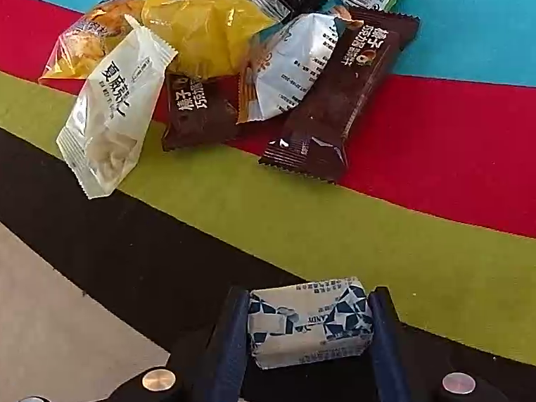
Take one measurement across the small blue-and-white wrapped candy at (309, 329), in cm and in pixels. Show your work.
True span ≈ 2.3 cm
Edge pixels: (302, 283), (315, 362)
Apparent span = √((315 - 302)² + (362 - 283)²) = 80 px
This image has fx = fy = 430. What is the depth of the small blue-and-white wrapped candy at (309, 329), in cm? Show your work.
Depth = focal length × true span / apparent span = 430 × 2.3 / 80 = 12.4 cm
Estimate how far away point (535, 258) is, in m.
0.130
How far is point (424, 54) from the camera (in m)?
0.192
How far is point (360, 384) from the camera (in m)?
0.116
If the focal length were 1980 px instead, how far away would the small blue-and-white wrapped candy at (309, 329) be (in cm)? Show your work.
Depth = focal length × true span / apparent span = 1980 × 2.3 / 80 = 56.9 cm
